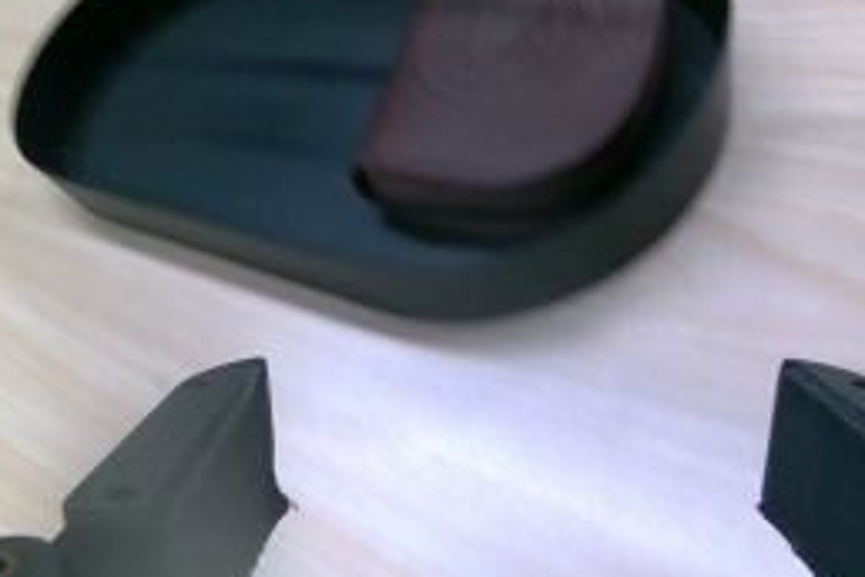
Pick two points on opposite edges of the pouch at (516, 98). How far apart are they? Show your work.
Physical size ≈ 8.3 cm
Endpoints: (380, 98), (655, 98)
Apparent size = 655 - 380 = 275 px
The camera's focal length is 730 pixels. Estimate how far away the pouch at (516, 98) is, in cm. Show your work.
Distance from the camera = focal length × physical size / apparent size = 730 × 8.3 / 275 = 22.0 cm
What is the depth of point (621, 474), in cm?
17.9
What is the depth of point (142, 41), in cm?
34.5
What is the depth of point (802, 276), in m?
0.187
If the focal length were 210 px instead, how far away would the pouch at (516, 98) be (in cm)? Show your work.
Distance from the camera = focal length × physical size / apparent size = 210 × 8.3 / 275 = 6.3 cm
